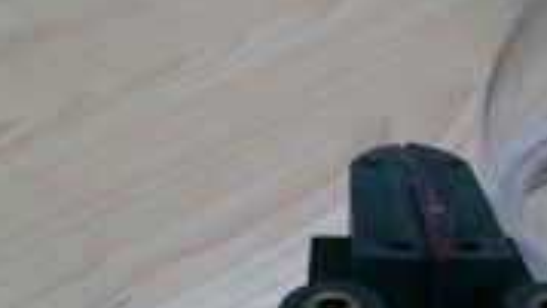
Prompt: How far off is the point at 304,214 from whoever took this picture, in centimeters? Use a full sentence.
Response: The distance from the camera to the point at 304,214 is 25.2 centimeters.

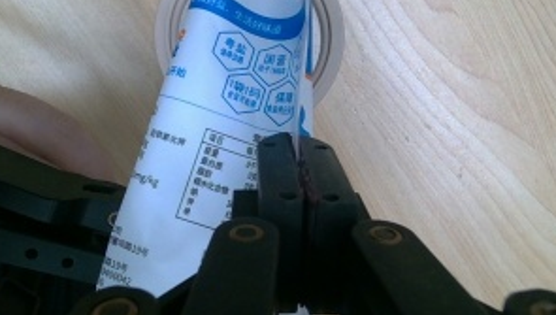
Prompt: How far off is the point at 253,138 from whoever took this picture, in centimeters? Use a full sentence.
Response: The distance from the camera to the point at 253,138 is 12.9 centimeters.

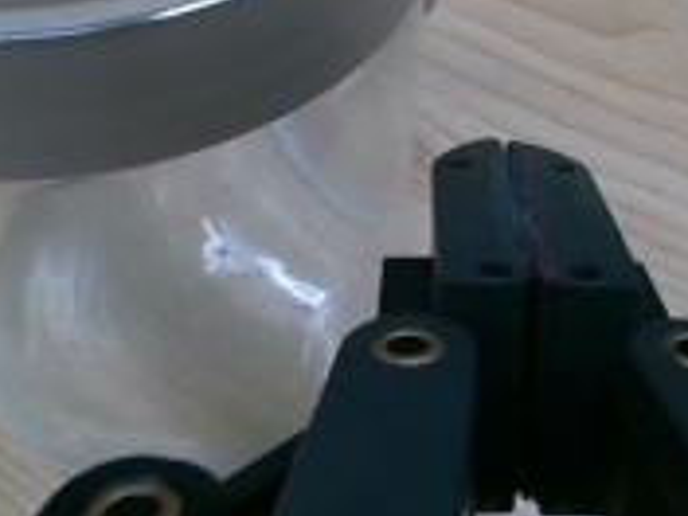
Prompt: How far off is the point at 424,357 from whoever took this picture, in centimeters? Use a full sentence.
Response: The distance from the camera to the point at 424,357 is 7.3 centimeters.

